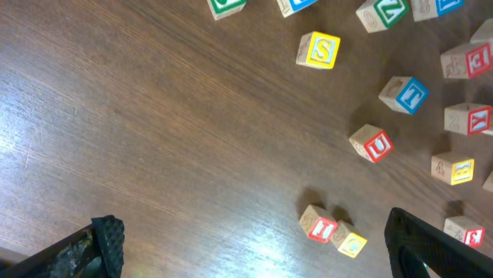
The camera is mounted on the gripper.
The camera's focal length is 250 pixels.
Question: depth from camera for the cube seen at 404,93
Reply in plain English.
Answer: I'd estimate 273 mm.

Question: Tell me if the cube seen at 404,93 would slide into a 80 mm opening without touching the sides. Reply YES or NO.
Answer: YES

